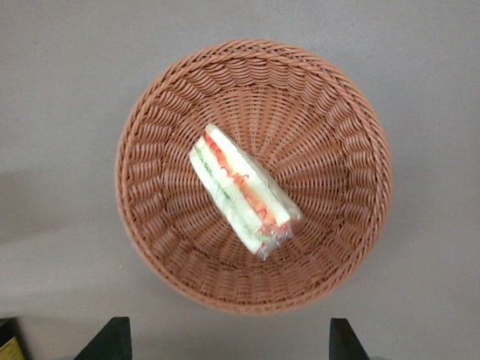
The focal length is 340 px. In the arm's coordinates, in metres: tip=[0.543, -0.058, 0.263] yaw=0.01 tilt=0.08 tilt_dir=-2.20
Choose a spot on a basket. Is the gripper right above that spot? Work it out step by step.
Basket: at (151, 114)
Going straight down, the gripper lands at: (250, 238)
Error right in the image: about -0.107 m
Error up in the image: about 0.110 m
Image right, in the arm's axes = (cos(yaw), sin(yaw)) = (cos(0.01), sin(0.01)) = (1.000, 0.010)
Image up, in the arm's axes = (-sin(yaw), cos(yaw)) = (-0.010, 1.000)
Move = error right * image right + error up * image up = -0.107 * (1.000, 0.010) + 0.110 * (-0.010, 1.000) = (-0.108, 0.109) m
New position = tip + move = (0.543, -0.058) + (-0.108, 0.109) = (0.435, 0.051) m
Length of the move = sqrt((-0.108)^2 + 0.109^2) = 0.153 m
Lined up (within 0.02 m)? 0.153 >= 0.02, so no
